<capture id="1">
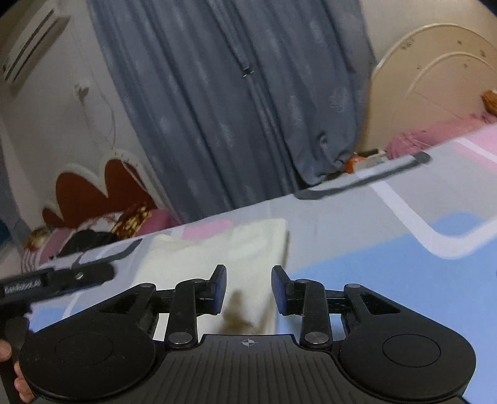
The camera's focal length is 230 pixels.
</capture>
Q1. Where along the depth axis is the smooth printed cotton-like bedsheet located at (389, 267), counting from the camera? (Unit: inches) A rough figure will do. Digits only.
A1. 7

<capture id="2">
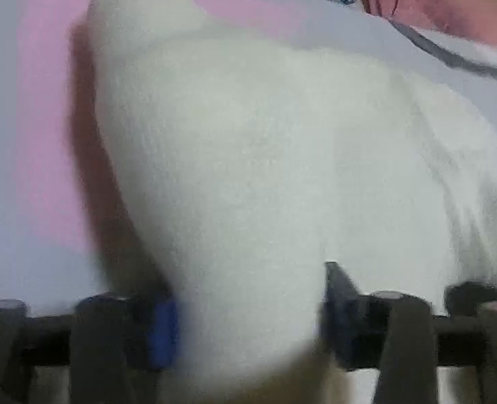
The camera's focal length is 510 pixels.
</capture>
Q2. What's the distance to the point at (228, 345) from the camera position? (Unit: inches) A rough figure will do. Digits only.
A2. 5

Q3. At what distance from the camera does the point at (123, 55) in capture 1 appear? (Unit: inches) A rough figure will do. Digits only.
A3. 34

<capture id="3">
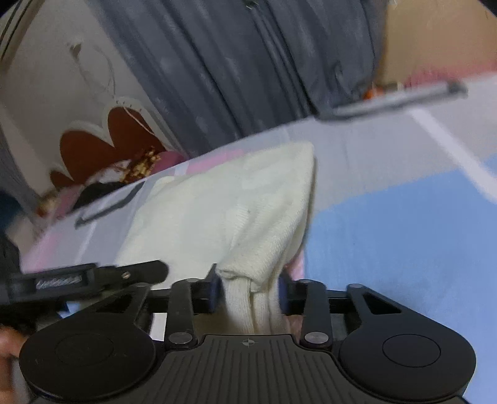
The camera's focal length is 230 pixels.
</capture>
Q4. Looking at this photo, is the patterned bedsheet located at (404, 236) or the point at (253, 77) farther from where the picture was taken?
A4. point at (253, 77)

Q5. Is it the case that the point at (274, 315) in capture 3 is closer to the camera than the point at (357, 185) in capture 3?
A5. Yes

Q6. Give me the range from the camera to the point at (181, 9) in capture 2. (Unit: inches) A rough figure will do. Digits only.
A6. 7

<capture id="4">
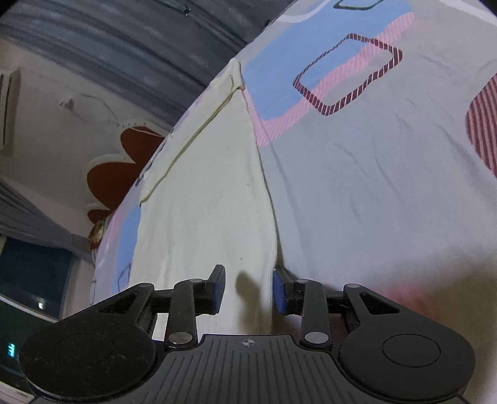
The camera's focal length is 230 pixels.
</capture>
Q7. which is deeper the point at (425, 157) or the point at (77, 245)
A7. point at (77, 245)

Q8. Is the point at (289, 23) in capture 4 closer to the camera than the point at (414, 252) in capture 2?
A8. No

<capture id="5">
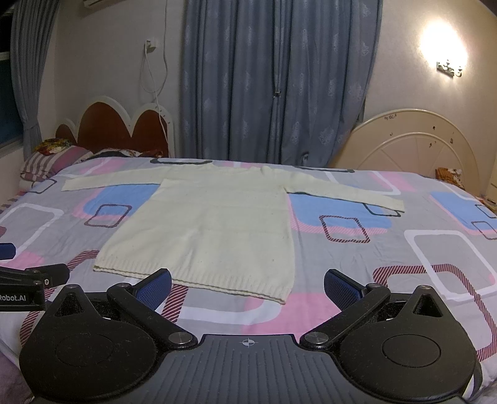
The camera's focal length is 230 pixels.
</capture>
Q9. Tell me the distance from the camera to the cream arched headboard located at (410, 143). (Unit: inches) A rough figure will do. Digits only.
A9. 59

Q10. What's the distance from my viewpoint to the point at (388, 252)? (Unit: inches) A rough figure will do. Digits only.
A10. 16

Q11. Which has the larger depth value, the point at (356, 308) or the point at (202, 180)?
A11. point at (202, 180)

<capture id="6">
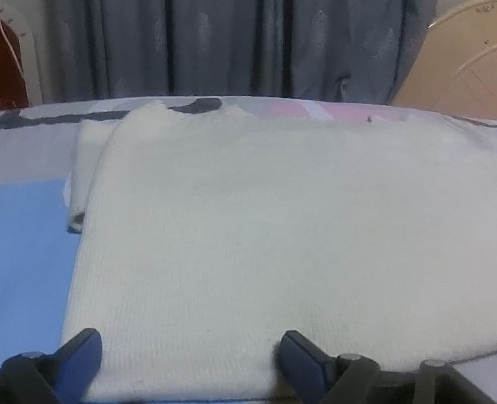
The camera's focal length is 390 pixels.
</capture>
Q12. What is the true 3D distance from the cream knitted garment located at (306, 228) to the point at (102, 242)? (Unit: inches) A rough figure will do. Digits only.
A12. 4

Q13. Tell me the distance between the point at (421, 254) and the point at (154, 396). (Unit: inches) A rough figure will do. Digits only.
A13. 7

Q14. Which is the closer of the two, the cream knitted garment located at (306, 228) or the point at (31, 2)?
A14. cream knitted garment located at (306, 228)

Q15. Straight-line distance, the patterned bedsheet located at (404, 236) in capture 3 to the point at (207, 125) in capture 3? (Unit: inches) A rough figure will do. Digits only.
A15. 45

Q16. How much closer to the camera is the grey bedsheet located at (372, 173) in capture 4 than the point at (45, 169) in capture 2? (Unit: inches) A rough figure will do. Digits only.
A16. 1

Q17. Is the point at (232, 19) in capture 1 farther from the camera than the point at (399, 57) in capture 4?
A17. Yes

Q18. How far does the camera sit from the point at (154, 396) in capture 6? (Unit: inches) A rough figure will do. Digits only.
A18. 5

